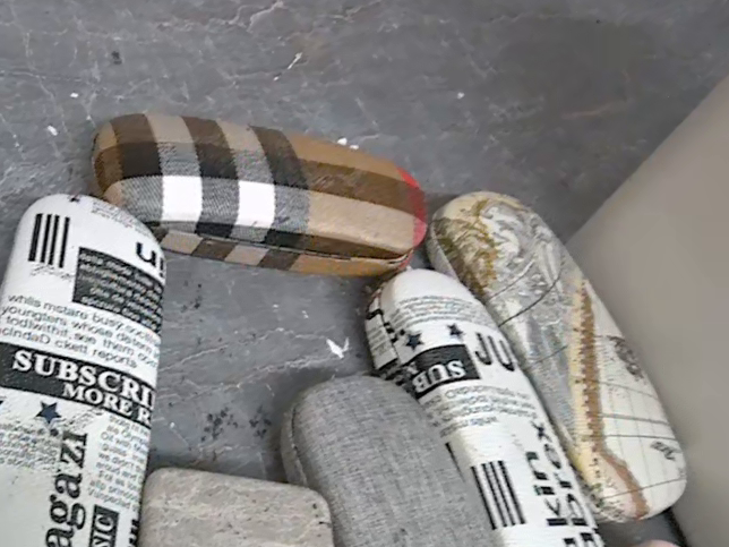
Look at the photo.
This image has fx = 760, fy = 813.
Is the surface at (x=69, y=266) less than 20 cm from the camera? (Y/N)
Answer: N.
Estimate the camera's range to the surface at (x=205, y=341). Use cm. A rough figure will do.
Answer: Approx. 32 cm.
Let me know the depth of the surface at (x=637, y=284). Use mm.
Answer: Approx. 415 mm.
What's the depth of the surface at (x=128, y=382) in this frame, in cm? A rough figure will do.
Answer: Approx. 25 cm.
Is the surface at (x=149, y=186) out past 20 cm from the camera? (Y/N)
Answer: Y.
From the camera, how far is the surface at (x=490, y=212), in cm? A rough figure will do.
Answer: Approx. 41 cm.
